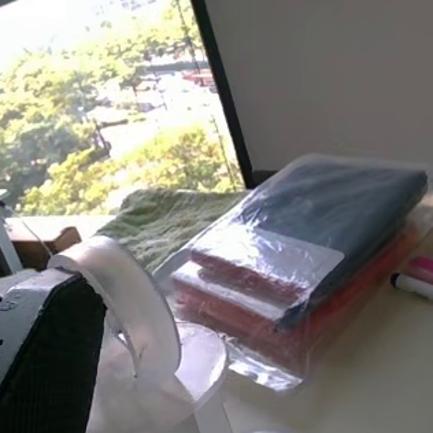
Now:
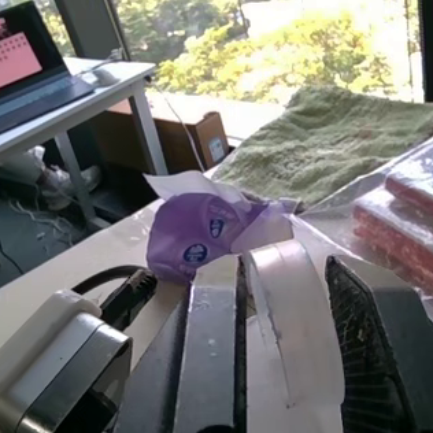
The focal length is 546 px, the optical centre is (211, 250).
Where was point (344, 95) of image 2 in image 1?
[167, 194]
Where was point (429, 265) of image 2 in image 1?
[230, 313]
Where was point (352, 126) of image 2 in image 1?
[175, 218]
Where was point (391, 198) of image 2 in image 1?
[198, 267]
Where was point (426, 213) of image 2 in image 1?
[222, 273]
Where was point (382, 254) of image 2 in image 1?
[197, 313]
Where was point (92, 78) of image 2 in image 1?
out of view
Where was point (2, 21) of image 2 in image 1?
out of view
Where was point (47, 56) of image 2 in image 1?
out of view
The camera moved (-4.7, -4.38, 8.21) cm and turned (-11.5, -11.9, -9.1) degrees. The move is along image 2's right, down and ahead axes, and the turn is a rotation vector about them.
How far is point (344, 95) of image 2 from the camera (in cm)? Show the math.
In image 1: (167, 194)
Lens distortion: small
With the camera's turn undone = (167, 194) rotated by (11.5, 11.9, 9.1) degrees = (300, 81)
Shift in x = 300 − 344 = -44 px
Pixels from centre = 300 − 211 = 89 px
Depth = (focal length × move right − pixels from centre × move ahead) / shift = (546 × (-4.7) − 89 × 8.21) / (-44) = (-2566.2 − 730.69) / (-44) = -3296.89 / (-44) = 74.9 cm
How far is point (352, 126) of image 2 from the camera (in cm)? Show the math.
In image 1: (175, 218)
Lens distortion: small
With the camera's turn undone = (175, 218) rotated by (11.5, 11.9, 9.1) degrees = (304, 108)
Shift in x = 304 − 352 = -48 px
Pixels from centre = 304 − 211 = 93 px
Depth = (focal length × move right − pixels from centre × move ahead) / shift = (546 × (-4.7) − 93 × 8.21) / (-48) = (-2566.2 − 763.53) / (-48) = -3329.73 / (-48) = 69.4 cm
